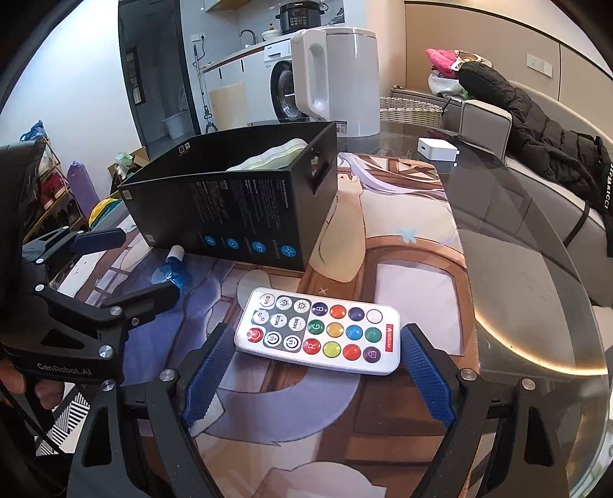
Prompt: Going by depth from the camera, is the white charger seen at <437, 149> the nearer one relative to the grey box seen at <487, 128>? True or false?
Response: true

Prompt: Going by depth from the camera, is pixel <270, 176> the nearer one relative to pixel <498, 199>? True or false?
Response: true

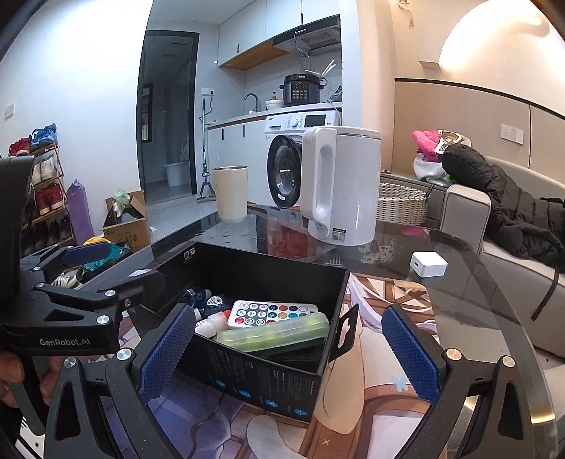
Prompt: Going by depth from the camera, is the white kettle seen at <343, 187> the nearer one relative to the small white cube seen at <428, 264>? True or false?
Response: false

Prompt: Going by depth from the camera, is the beige cup seen at <231, 193> the nearer one relative to pixel <178, 159>? True or false?
Response: true

